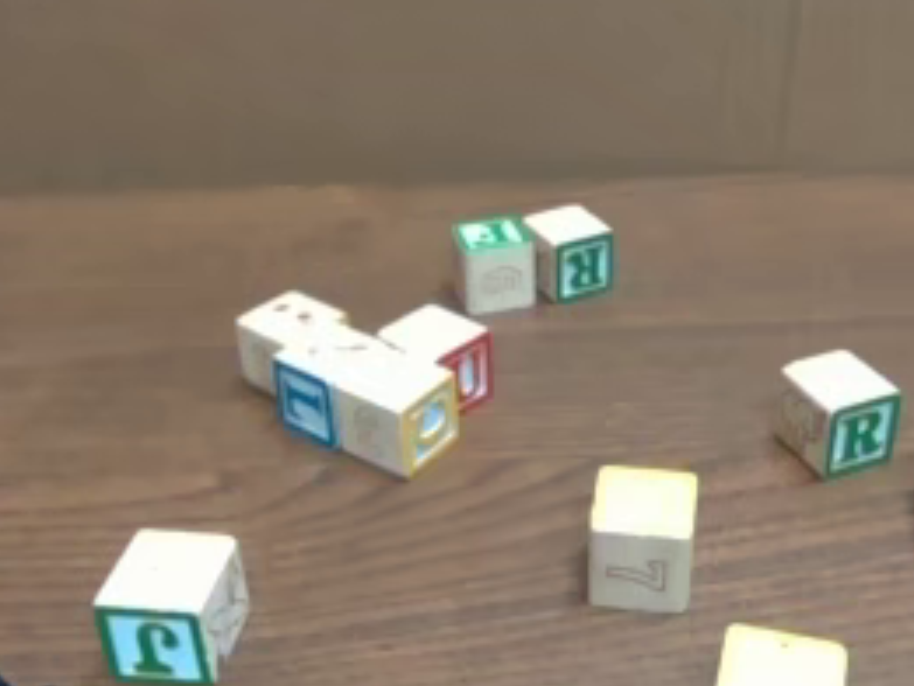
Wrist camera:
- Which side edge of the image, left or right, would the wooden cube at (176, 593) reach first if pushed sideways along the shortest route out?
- Left
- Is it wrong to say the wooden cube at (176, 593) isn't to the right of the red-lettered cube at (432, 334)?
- No
